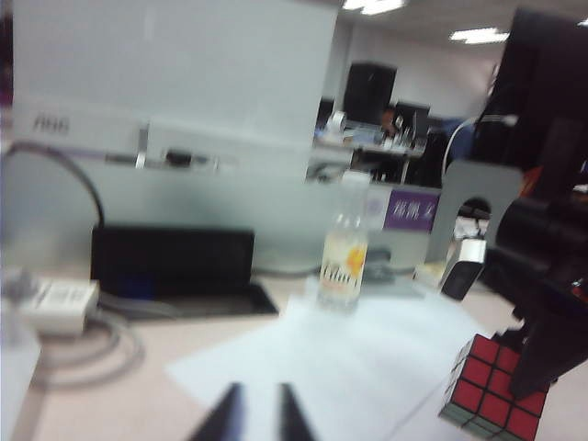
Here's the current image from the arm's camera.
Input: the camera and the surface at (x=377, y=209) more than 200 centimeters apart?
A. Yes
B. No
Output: B
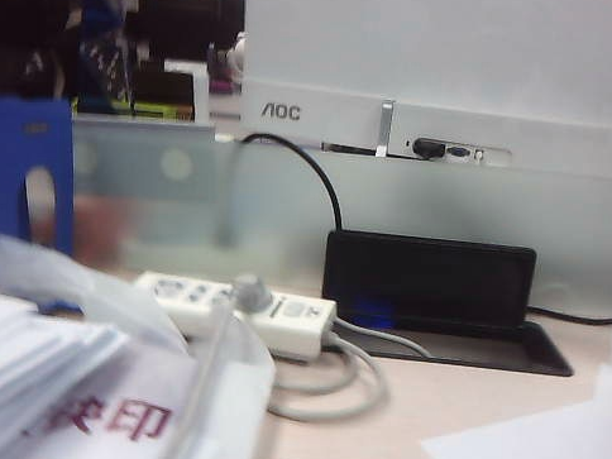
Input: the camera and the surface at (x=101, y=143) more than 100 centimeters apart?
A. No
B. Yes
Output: A
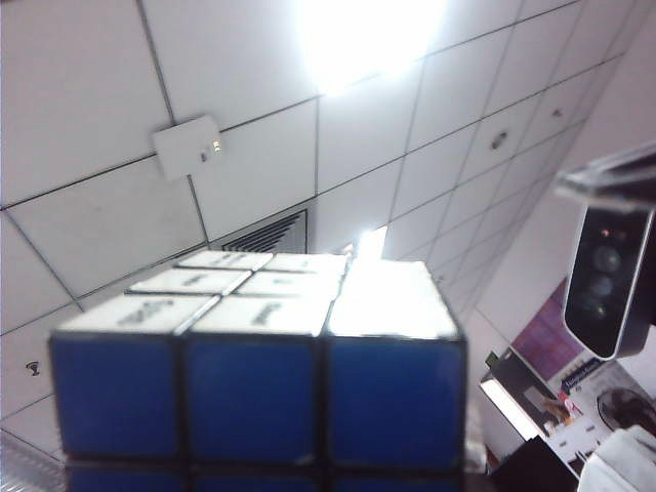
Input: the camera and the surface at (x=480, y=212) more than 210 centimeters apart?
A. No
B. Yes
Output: B
